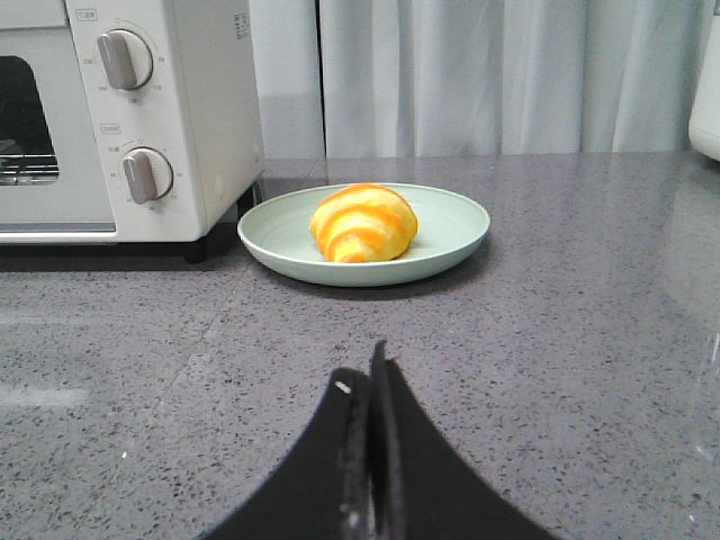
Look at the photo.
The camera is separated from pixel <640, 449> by 0.235 metres.
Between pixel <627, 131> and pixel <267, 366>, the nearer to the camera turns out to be pixel <267, 366>.
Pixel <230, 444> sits 0.246 metres from the camera.
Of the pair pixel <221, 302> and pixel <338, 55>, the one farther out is pixel <338, 55>.
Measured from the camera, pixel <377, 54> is 0.709 metres away.
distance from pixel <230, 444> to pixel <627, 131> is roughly 0.676 metres
